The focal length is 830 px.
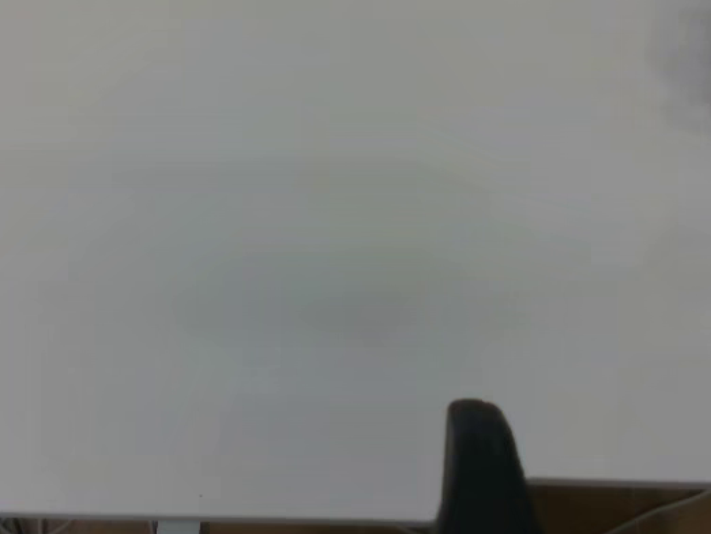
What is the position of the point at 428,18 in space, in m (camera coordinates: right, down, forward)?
(0.050, -0.173, 0.583)

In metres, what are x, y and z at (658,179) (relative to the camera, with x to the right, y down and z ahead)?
(0.191, -0.056, 0.535)

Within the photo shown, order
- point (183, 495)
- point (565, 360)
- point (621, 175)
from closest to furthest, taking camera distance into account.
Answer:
point (183, 495) < point (565, 360) < point (621, 175)

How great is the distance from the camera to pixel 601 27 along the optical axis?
1.916 feet

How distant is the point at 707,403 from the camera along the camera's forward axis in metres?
0.476

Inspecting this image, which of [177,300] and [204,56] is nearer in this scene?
[177,300]

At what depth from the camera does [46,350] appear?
474mm

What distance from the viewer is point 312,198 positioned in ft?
1.709

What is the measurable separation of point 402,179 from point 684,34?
0.229 m

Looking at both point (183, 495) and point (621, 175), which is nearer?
point (183, 495)

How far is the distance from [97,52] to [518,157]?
288mm

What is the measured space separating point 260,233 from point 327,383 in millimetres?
103

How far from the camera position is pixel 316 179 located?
527 mm

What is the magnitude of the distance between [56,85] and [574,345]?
0.368 metres

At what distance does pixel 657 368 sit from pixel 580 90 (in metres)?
0.194

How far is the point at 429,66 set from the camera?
56.6 centimetres

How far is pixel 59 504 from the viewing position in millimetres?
439

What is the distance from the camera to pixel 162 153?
530 mm

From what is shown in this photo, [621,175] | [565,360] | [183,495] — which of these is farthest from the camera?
[621,175]

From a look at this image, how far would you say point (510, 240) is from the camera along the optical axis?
0.514 m

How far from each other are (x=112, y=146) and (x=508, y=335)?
27.4 cm

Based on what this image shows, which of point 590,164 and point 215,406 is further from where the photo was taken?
point 590,164

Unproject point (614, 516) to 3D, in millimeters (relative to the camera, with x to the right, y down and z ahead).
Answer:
(368, 356, 1203)
